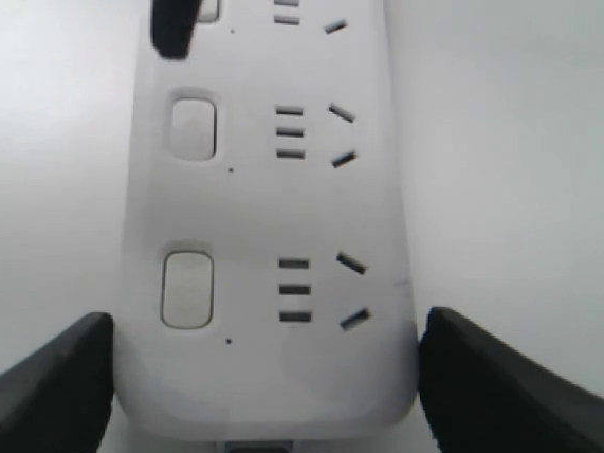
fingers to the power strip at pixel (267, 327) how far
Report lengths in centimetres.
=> 1.0 centimetres
